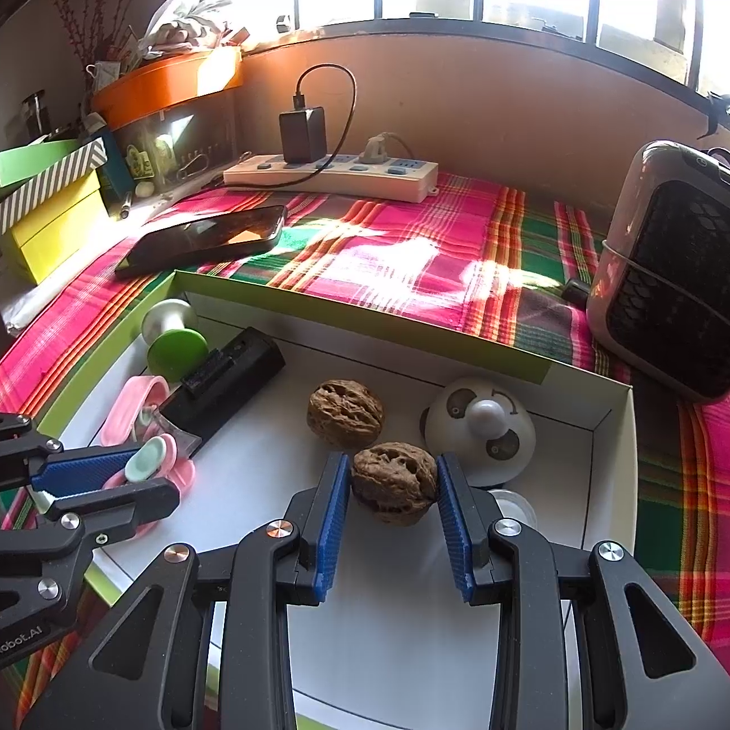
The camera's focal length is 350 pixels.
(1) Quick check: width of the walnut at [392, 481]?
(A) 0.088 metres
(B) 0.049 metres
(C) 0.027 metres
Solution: C
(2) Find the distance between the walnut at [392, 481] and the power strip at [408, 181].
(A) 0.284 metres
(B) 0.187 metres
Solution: A
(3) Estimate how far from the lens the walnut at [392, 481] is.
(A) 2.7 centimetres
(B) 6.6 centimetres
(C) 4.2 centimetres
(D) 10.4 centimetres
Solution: D
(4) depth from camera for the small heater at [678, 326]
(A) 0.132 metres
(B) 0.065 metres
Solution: A
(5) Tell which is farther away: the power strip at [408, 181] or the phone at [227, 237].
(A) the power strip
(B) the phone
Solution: A
